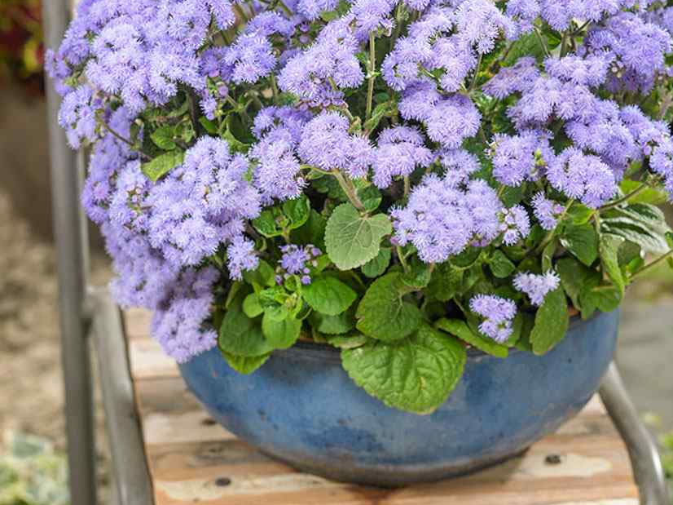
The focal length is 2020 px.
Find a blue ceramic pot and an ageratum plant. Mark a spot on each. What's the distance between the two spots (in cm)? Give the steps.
Blue ceramic pot: pixel (389, 437), depth ~ 133.6 cm
Ageratum plant: pixel (385, 111), depth ~ 125.4 cm
Gap in the image plane ~ 21.3 cm
Depth gap = 133.6 - 125.4 = 8.2 cm
Distance = sqrt(gap in the image plane**2 + depth gap**2) = sqrt(21.3**2 + 8.2**2) = 22.8 cm
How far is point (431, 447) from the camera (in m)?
1.345
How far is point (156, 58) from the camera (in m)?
1.263
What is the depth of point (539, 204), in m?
1.256
